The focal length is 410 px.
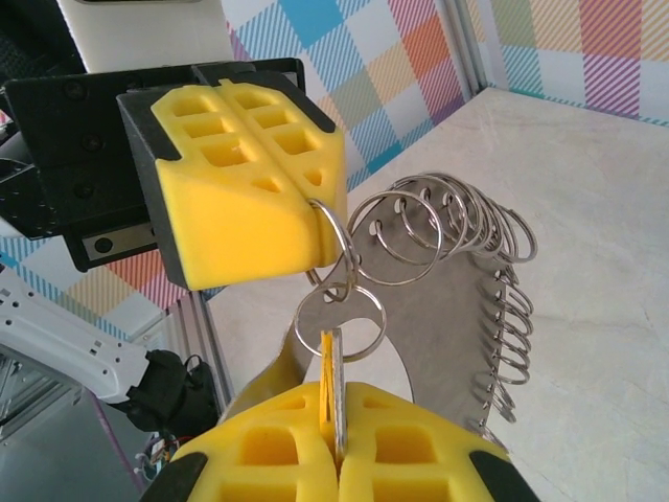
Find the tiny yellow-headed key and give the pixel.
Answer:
(330, 366)

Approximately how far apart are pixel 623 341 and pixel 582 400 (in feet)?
0.25

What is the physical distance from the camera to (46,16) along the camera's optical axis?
160 millimetres

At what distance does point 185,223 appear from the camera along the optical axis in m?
0.09

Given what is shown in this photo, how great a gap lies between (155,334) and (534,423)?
0.68 metres

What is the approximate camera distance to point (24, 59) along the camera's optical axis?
0.17 metres

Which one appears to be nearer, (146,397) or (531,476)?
(531,476)

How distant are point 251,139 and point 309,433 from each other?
6.9cm

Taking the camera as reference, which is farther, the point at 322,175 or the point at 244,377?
the point at 244,377

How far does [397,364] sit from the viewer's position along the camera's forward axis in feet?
1.67

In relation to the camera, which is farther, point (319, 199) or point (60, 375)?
point (60, 375)

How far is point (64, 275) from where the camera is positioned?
28.67 inches

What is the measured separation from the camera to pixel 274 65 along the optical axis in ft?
0.52

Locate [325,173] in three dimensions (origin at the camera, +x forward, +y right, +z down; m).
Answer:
(0.099, -0.001, -0.019)

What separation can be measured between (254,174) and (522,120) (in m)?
0.74

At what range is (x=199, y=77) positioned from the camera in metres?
0.13

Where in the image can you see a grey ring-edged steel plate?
(439, 324)

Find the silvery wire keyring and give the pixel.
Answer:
[350,251]

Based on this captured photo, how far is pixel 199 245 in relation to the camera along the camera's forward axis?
0.309 feet

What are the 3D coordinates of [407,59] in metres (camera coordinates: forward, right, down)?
(0.798, 0.151, -0.377)
